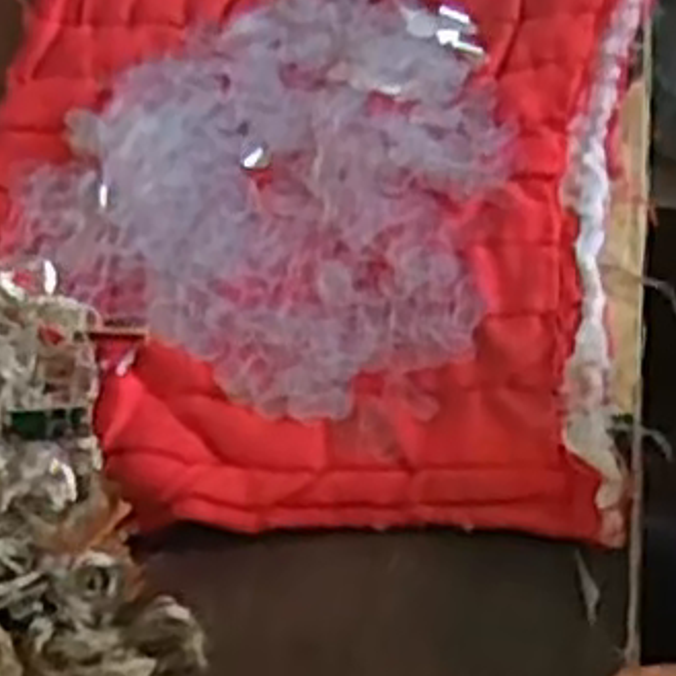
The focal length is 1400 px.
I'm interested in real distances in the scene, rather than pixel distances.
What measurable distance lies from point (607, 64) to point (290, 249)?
0.133 metres

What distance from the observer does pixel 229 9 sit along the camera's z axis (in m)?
0.533

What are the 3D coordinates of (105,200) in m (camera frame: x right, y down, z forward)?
(-0.077, -0.046, 0.471)

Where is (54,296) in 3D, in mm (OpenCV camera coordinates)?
(-87, -13, 439)

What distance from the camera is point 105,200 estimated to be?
471mm

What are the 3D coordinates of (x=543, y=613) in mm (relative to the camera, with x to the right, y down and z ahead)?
(54, 73, 370)

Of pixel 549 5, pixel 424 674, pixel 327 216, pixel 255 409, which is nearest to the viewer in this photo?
pixel 424 674

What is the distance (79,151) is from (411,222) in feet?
0.394

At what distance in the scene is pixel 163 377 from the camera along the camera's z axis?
42.4 cm

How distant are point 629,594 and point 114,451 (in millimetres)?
148

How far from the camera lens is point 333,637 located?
0.373 m

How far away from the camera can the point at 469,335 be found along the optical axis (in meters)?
0.423

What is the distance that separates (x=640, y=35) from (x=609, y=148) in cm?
5.8

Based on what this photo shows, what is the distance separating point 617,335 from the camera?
421 millimetres

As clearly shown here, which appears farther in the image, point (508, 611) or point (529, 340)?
point (529, 340)

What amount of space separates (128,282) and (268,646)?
13.3cm

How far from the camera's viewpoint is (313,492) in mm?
394

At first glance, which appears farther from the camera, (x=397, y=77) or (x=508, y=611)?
(x=397, y=77)

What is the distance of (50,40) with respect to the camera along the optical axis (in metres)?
0.525

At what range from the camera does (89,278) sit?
45.6 centimetres

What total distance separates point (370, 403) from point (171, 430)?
0.057 metres

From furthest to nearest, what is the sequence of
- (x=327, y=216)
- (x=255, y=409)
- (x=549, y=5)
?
(x=549, y=5) → (x=327, y=216) → (x=255, y=409)

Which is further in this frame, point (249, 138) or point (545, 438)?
point (249, 138)
